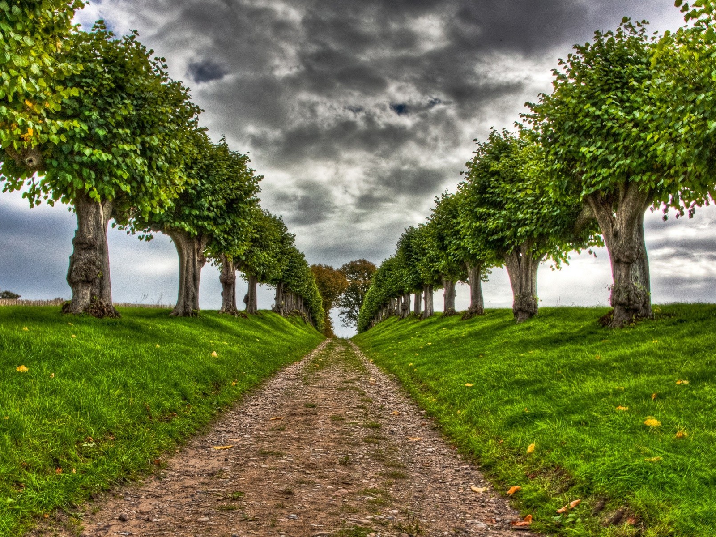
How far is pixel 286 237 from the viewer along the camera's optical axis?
59.8 metres

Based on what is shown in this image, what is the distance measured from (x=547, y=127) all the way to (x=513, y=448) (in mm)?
15444

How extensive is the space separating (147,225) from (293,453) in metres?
22.0

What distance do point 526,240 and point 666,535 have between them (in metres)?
23.4

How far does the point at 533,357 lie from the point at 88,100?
56.5 feet

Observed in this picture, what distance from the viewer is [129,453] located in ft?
21.4

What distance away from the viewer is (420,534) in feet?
15.7

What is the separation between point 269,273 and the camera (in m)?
47.5

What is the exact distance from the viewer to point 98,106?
15341mm

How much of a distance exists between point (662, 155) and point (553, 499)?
39.1 feet

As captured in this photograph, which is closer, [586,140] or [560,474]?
[560,474]

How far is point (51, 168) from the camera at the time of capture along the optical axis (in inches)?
560

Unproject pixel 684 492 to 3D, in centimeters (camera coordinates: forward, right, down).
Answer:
(518, 369, 254)

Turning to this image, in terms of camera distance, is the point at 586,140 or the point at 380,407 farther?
the point at 586,140

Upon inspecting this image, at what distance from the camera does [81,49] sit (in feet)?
51.8

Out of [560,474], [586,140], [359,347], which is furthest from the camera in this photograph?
[359,347]

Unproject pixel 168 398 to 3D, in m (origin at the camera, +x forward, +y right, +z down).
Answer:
(9.41, -4.09, 2.80)

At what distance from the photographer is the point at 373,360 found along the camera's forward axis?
22764 mm

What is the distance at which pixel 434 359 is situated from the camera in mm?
17844

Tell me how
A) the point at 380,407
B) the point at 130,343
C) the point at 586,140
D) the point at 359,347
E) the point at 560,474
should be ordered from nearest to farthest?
the point at 560,474, the point at 380,407, the point at 130,343, the point at 586,140, the point at 359,347

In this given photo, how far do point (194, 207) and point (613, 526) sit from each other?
23925mm

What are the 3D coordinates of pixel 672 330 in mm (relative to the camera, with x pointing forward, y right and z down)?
(14948, 10294, 2031)

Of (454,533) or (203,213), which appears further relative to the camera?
(203,213)
